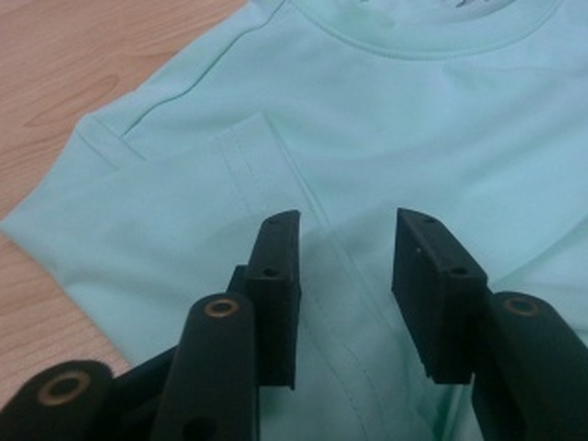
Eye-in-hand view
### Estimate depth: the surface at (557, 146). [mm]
around 131 millimetres

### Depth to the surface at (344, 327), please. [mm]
around 94 millimetres

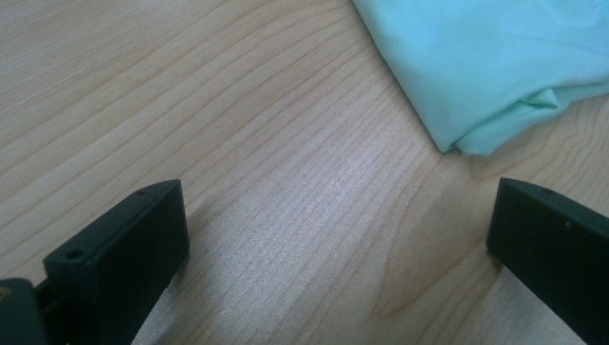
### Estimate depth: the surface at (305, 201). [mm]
around 102 millimetres

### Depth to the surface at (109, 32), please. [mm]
around 136 millimetres

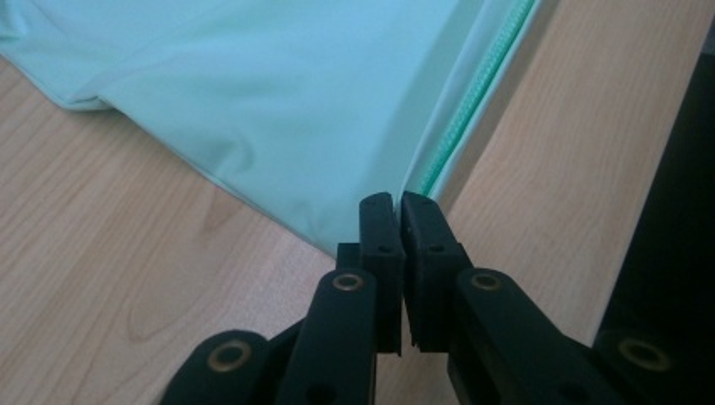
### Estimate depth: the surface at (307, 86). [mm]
around 144 millimetres

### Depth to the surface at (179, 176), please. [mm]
around 142 millimetres

